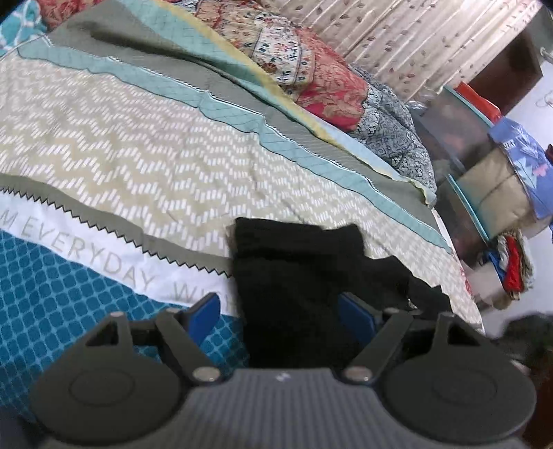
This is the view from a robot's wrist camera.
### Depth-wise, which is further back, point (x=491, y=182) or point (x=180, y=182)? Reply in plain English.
Point (x=491, y=182) is the more distant one.

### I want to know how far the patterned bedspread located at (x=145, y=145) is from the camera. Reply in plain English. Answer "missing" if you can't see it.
Roughly 26.7 cm.

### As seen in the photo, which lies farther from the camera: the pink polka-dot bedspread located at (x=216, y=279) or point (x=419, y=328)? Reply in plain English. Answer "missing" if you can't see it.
missing

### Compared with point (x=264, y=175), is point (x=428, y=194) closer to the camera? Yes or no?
No.

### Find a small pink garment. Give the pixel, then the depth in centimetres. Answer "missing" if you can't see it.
missing

